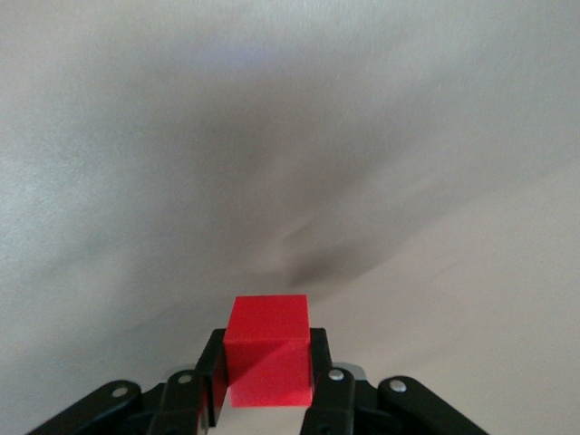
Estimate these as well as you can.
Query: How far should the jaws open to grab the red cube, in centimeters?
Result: 3 centimetres
